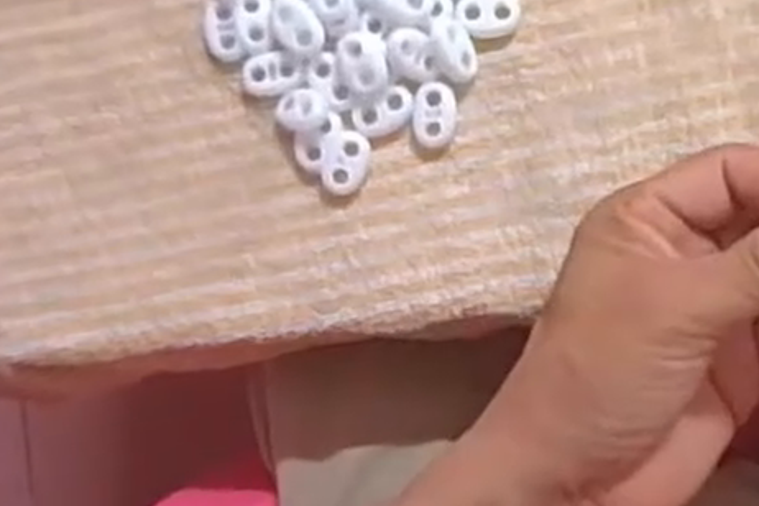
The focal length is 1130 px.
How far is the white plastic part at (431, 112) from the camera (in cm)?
39.3
